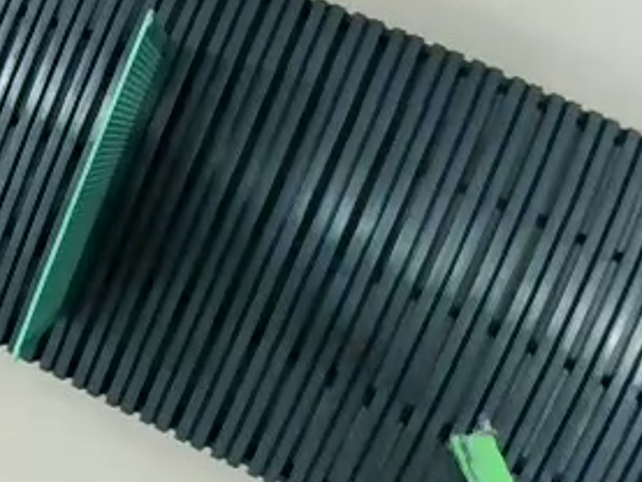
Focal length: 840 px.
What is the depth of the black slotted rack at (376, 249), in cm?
32.4
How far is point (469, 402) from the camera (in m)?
0.295
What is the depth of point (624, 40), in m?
0.302
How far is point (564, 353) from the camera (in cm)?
28.6
